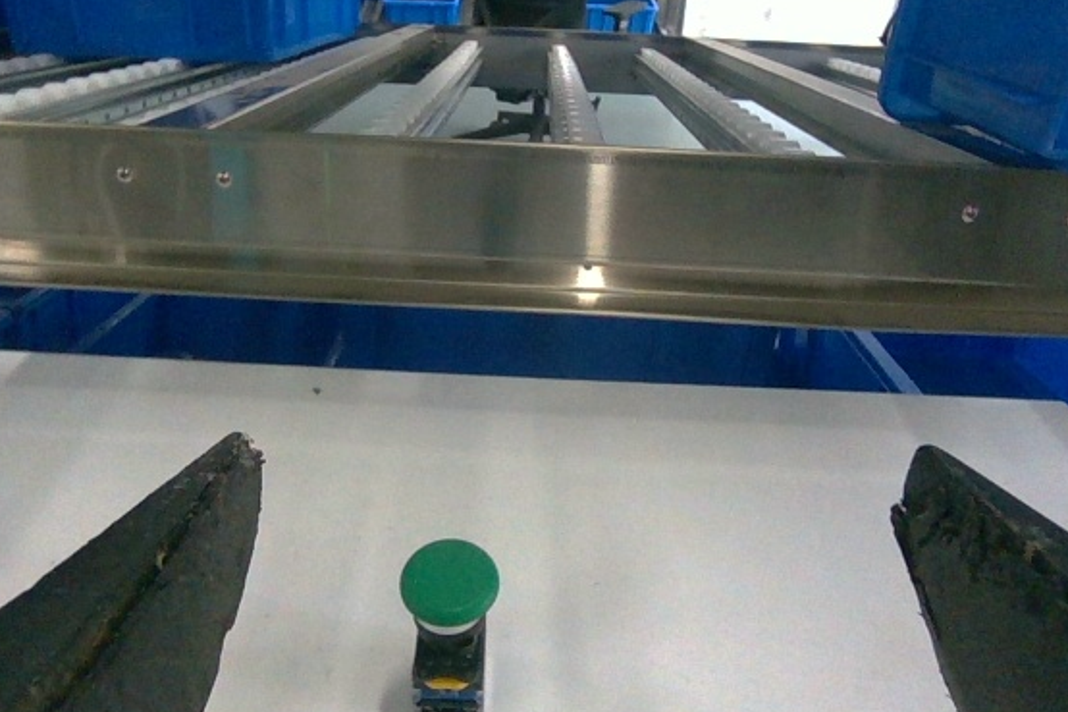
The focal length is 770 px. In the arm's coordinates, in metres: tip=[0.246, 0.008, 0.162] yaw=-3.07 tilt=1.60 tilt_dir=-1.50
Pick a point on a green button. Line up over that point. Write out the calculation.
Green button: at (450, 622)
Where the gripper would land: below the picture
Offset right in the picture ≈ -0.026 m
Offset up in the picture ≈ 0.109 m
Picture right, in the arm's axes = (cos(yaw), sin(yaw)) = (cos(-3.07), sin(-3.07)) = (-0.997, -0.072)
Picture up, in the arm's axes = (-sin(yaw), cos(yaw)) = (0.072, -0.997)
Move = offset right · picture right + offset up · picture up = -0.026 · (-0.997, -0.072) + 0.109 · (0.072, -0.997) = (0.034, -0.107) m
Goal = tip + move = (0.246, 0.008) + (0.034, -0.107) = (0.280, -0.099) m
Distance to move = √(0.034² + (-0.107)²) = 0.112 m
Lined up to begin with (within 0.02 m)? 0.112 ≥ 0.02, so no
